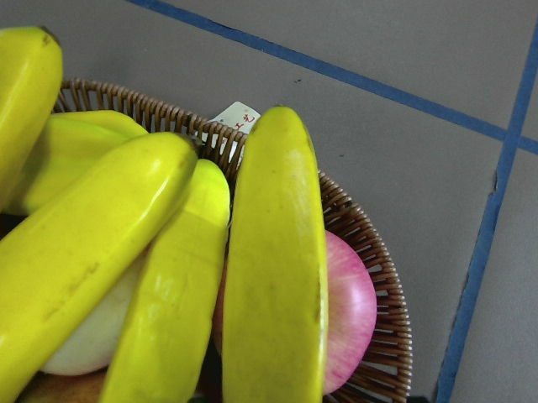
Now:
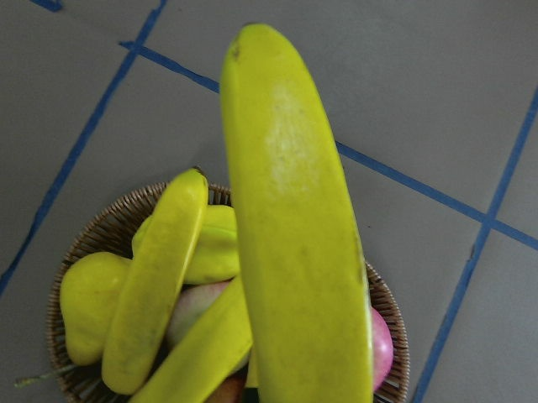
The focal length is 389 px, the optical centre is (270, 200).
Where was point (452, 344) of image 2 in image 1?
[484, 317]
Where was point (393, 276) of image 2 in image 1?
[384, 220]
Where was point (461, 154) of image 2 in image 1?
[462, 55]
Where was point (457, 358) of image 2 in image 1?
[494, 337]
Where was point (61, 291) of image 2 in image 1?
out of view
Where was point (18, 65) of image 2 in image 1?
out of view
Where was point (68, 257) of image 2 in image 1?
out of view
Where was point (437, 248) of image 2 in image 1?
[444, 178]
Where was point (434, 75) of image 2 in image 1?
out of view
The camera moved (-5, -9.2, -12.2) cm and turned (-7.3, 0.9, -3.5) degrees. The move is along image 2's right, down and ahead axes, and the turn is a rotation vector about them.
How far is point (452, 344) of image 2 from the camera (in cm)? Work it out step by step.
Same point in image 1: (484, 317)
Lens distortion: small
With the camera's turn undone = (484, 317) rotated by (7.3, -0.9, 3.5) degrees = (464, 276)
Parallax in y = 276 - 344 = -68 px
Pixels from centre = 276 - 200 = 76 px
Depth = (focal length · move down - pixels from centre · move ahead) / parallax = (389 · (-9.2) - 76 · (-12.2)) / (-68) = (-3578.8 - (-927.2)) / (-68) = -2651.6 / (-68) = 39.0 cm
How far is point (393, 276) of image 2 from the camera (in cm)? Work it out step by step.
Same point in image 1: (384, 220)
Lens distortion: small
With the camera's turn undone = (384, 220) rotated by (7.3, -0.9, 3.5) degrees = (378, 177)
Parallax in y = 177 - 276 = -99 px
Pixels from centre = 177 - 200 = -23 px
Depth = (focal length · move down - pixels from centre · move ahead) / parallax = (389 · (-9.2) - (-23) · (-12.2)) / (-99) = (-3578.8 - 280.6) / (-99) = -3859.4 / (-99) = 39.0 cm
